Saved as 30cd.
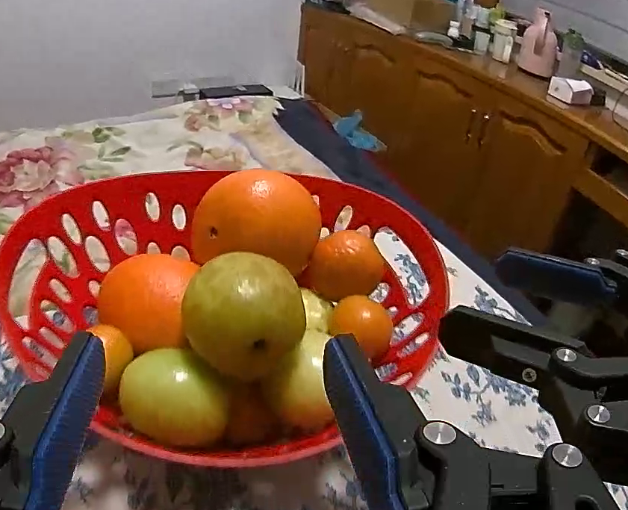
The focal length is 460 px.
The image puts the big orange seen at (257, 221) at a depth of 10.3 inches.
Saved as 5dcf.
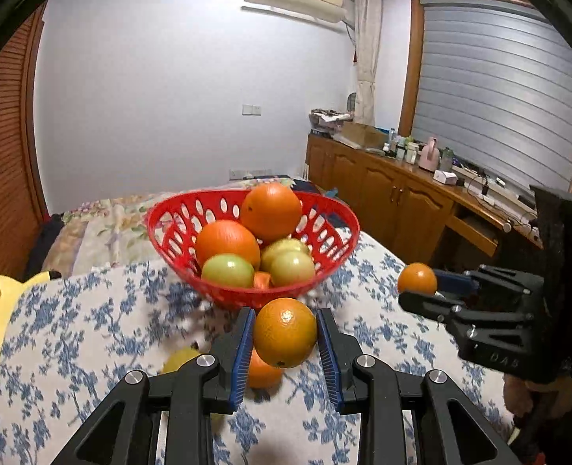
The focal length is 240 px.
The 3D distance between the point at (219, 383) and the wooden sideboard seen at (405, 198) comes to 59.7 inches.
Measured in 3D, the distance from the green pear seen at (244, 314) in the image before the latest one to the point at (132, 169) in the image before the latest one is 36.0 inches.
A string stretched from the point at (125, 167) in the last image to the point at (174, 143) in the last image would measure 18.1 inches.
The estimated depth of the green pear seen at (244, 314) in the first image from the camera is 7.6 inches.
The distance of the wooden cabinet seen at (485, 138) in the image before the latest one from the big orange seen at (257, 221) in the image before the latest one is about 52.3 inches.
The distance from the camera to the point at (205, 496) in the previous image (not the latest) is 8.8 inches.
